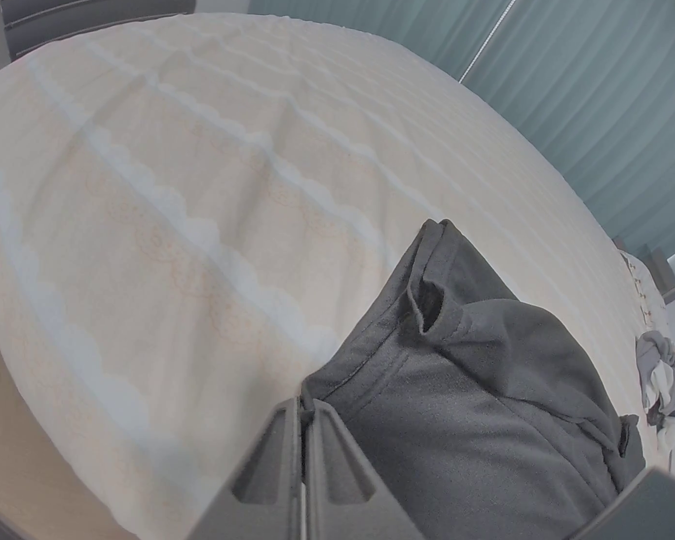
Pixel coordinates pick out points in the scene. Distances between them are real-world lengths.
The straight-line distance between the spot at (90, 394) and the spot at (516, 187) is 52.9 cm.
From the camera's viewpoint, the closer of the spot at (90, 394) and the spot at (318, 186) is the spot at (90, 394).
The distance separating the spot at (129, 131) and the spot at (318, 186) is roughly 13.8 cm.
